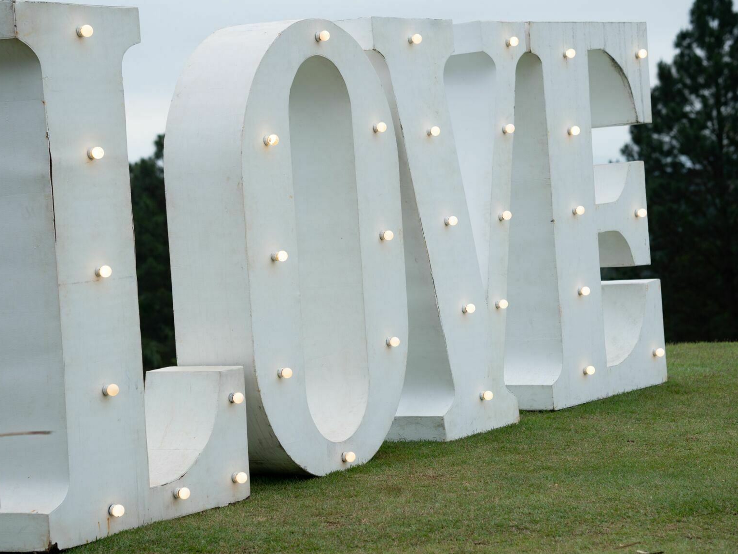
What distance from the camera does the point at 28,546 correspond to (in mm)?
3979

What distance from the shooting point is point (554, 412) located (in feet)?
23.2

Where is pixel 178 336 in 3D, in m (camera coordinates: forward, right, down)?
(5.12, -0.91, 0.29)

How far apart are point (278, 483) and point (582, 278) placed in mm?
3200

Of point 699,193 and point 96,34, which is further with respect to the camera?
point 699,193

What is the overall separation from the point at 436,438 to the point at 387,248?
46.7 inches

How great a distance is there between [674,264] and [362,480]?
17.8 metres

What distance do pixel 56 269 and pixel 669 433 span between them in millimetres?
3609

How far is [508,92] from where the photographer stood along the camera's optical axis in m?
7.03

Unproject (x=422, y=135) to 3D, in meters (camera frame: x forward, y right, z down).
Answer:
(6.32, 0.31, -0.83)

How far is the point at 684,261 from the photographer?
71.1 feet

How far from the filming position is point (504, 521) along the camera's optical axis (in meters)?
4.26

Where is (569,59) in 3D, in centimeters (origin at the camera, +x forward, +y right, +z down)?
(765, 142, -154)

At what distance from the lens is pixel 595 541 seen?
393 cm

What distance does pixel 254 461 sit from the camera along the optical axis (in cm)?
525

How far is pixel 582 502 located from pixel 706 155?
61.7 feet

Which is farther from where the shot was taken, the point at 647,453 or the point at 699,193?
the point at 699,193

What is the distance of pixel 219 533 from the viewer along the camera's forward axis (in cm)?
423

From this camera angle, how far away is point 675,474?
500 centimetres

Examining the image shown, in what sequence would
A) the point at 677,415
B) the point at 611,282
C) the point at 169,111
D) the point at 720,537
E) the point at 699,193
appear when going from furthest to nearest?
the point at 699,193
the point at 611,282
the point at 677,415
the point at 169,111
the point at 720,537

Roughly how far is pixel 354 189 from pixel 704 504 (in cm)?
237

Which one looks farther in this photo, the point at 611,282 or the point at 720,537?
the point at 611,282

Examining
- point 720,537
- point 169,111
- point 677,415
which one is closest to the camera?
point 720,537
